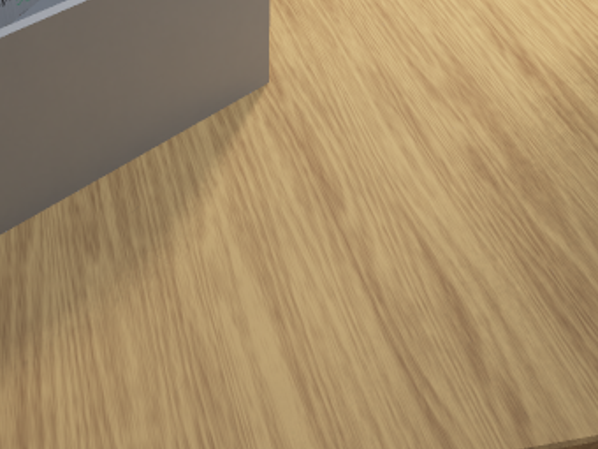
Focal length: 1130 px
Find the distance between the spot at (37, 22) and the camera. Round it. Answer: The camera is 0.60 m from the spot at (37, 22).
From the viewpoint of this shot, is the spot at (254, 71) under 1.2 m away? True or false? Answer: true
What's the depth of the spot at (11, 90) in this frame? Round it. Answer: Around 0.60 m.
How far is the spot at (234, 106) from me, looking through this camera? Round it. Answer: 0.76 m or so.
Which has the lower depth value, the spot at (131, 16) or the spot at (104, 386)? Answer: The nearer one is the spot at (104, 386).
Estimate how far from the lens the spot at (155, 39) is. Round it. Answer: Approximately 0.68 m.
